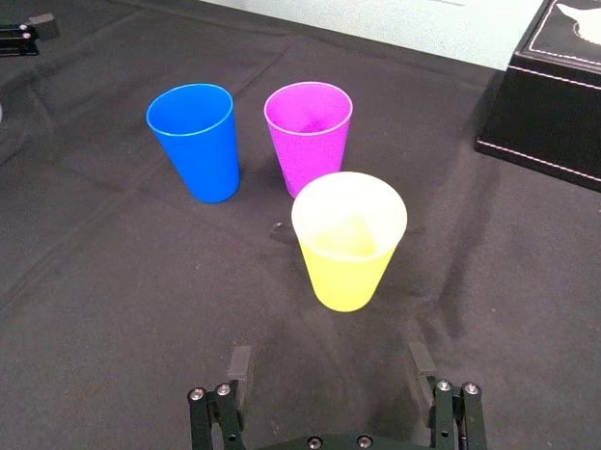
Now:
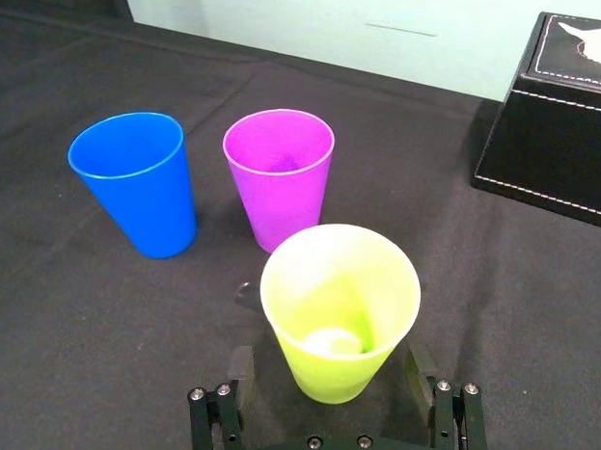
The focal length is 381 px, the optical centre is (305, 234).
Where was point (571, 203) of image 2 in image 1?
[559, 166]
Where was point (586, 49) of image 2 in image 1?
[579, 29]
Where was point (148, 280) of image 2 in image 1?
[202, 219]
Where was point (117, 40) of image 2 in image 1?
[165, 14]
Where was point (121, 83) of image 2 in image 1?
[171, 55]
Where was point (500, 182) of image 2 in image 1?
[499, 147]
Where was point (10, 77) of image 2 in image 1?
[77, 50]
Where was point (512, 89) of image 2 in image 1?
[509, 65]
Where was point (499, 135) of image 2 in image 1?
[498, 105]
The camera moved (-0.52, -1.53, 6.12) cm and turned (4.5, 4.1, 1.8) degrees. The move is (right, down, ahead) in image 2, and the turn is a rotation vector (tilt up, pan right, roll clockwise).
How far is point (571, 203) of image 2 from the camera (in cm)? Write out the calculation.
Match in image 1: (559, 166)
Lens distortion: small
Without the rotation = (559, 166) rotated by (-4.5, -4.1, -1.8) degrees = (517, 192)
Shift in x = 517 − 571 = -54 px
Pixels from centre = 517 − 305 = 212 px
Depth = (focal length × move right − pixels from centre × move ahead) / shift = (381 × (-0.52) − 212 × 6.12) / (-54) = (-198.12 − 1297.44) / (-54) = -1495.56 / (-54) = 27.7 cm
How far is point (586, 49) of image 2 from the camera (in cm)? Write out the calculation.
Match in image 1: (579, 29)
Lens distortion: small
Without the rotation = (579, 29) rotated by (-4.5, -4.1, -1.8) degrees = (525, 67)
Shift in x = 525 − 586 = -61 px
Pixels from centre = 525 − 305 = 220 px
Depth = (focal length × move right − pixels from centre × move ahead) / shift = (381 × (-0.52) − 220 × 6.12) / (-61) = (-198.12 − 1346.4) / (-61) = -1544.52 / (-61) = 25.3 cm
